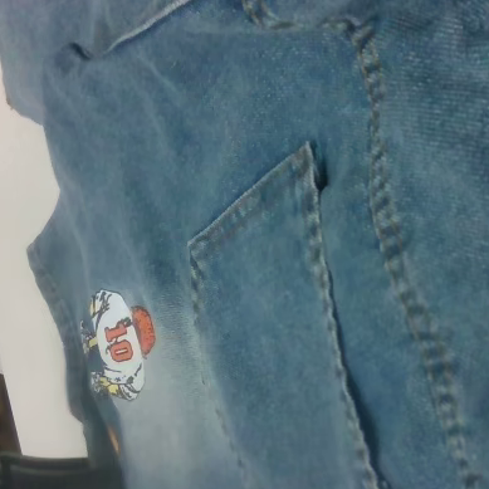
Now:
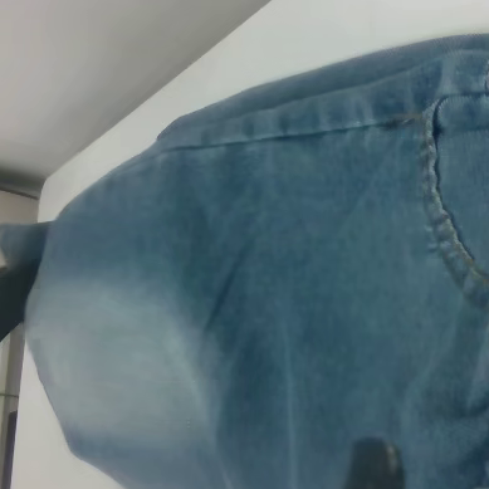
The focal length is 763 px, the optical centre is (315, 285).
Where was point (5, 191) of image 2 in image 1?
out of view
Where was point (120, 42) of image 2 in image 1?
out of view
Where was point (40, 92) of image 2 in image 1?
out of view
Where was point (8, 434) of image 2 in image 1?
hidden
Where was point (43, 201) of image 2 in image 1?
out of view
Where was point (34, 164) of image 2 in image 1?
out of view
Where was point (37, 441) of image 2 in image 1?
out of view
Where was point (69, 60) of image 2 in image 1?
out of view
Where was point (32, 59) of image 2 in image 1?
out of view
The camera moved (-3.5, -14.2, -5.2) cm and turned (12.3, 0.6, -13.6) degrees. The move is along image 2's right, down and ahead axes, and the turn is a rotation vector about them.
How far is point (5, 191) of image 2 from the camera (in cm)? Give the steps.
Same point in image 1: out of view, so can't triangulate
Depth by eye: about 102.1 cm
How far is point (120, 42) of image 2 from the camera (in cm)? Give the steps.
Same point in image 1: out of view, so can't triangulate
Depth by eye: about 63.1 cm
